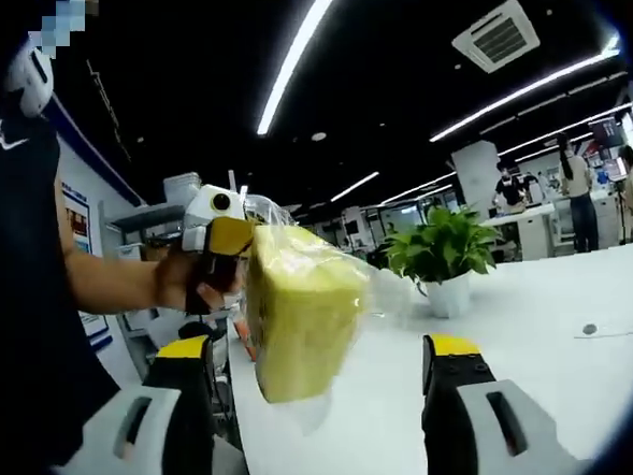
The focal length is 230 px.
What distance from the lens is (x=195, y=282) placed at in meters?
0.234

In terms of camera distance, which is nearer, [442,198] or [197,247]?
[197,247]

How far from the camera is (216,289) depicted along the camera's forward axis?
0.740 feet

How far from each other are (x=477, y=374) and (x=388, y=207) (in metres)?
5.920

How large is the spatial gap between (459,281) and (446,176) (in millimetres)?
5633

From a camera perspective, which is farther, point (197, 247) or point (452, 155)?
point (452, 155)

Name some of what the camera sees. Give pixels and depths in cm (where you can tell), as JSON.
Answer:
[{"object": "white table", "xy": [574, 384]}, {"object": "potted plant", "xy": [445, 249], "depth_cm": 49.4}, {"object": "yellow silicone block", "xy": [300, 325]}]

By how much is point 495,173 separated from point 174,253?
567.9 cm

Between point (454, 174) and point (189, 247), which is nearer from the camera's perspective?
point (189, 247)

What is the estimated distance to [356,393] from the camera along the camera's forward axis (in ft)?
1.257

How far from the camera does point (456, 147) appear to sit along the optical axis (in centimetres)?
435.4

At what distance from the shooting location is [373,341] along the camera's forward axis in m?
0.620

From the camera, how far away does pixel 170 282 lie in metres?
0.236

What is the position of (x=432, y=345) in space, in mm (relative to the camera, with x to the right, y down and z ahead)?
(54, 50, 87)

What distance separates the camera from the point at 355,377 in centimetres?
45.0

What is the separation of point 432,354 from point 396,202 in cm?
597.8

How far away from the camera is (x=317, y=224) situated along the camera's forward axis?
6108 mm

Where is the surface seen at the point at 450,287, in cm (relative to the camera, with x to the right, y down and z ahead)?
(37.7, 13.9, 54.5)
